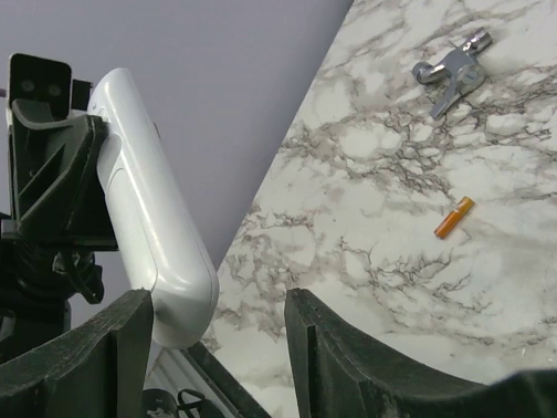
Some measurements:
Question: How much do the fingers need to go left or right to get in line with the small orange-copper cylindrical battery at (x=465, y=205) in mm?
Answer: From here, 215 mm right.

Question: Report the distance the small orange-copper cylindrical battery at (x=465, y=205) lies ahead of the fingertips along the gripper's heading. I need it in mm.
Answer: 194 mm from the fingertips.

